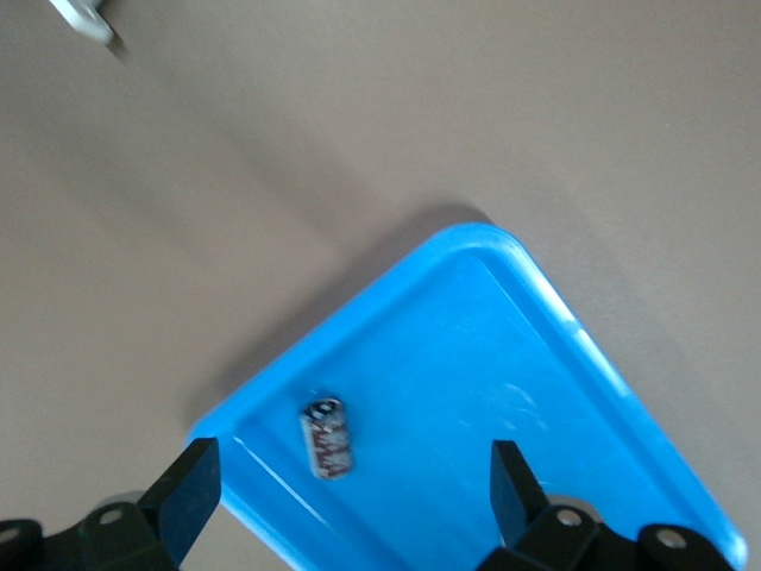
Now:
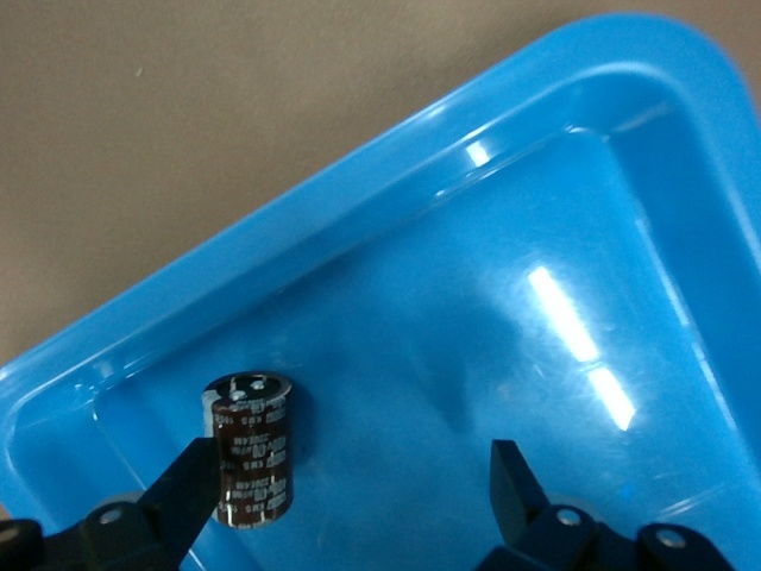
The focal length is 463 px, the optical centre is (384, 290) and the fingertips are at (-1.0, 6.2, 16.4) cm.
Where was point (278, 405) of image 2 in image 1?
[340, 416]
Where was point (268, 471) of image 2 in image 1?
[341, 450]
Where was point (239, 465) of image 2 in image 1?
[325, 448]
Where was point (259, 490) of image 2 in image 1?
[338, 459]
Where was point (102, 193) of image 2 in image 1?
[221, 324]
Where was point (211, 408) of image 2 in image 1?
[305, 422]
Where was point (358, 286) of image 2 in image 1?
[367, 350]
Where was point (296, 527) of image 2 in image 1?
[358, 476]
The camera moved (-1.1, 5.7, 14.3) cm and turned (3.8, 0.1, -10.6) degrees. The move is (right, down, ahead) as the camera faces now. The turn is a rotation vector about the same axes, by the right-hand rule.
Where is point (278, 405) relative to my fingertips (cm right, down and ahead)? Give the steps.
Same point in image 1: (340, 416)
Lens distortion: small
Corrected for the turn = (340, 416) rotated by (-3.8, -0.1, 10.6) degrees = (313, 439)
Parallax in x = 313 - 278 = 35 px
Pixels from centre = 313 - 384 = -71 px
Depth = (focal length × move right - pixels from centre × move ahead) / parallax = (463 × (-1.1) - (-71) × 14.3) / 35 = (-509.3 - (-1015.3)) / 35 = 506 / 35 = 14.5 cm
Right of the camera = (x - centre x) × depth / focal length = (278 - 384) × 14.5 / 463 = -3.3 cm
Down from the camera = (y - centre y) × depth / focal length = (405 - 290) × 14.5 / 463 = 3.6 cm
Offset = (right, down, depth) - fingertips = (-3.3, 3.6, 14.5) - (-1.0, 6.2, 16.4) = (-2.3, -2.6, -1.9) cm
Is that point where the fingertips would close? no
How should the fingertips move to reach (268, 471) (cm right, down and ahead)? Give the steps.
Same point in image 1: (341, 450)
Lens distortion: small
Corrected for the turn = (341, 450) rotated by (-3.8, -0.1, 10.6) degrees = (307, 474)
Parallax in x = 307 - 268 = 39 px
Pixels from centre = 307 - 384 = -77 px
Depth = (focal length × move right - pixels from centre × move ahead) / parallax = (463 × (-1.1) - (-77) × 14.3) / 39 = (-509.3 - (-1101.1)) / 39 = 591.8 / 39 = 15.2 cm
Right of the camera = (x - centre x) × depth / focal length = (268 - 384) × 15.2 / 463 = -3.8 cm
Down from the camera = (y - centre y) × depth / focal length = (471 - 290) × 15.2 / 463 = 5.9 cm
Offset = (right, down, depth) - fingertips = (-3.8, 5.9, 15.2) - (-1.0, 6.2, 16.4) = (-2.8, -0.3, -1.2) cm
Is that point where the fingertips would close? maybe
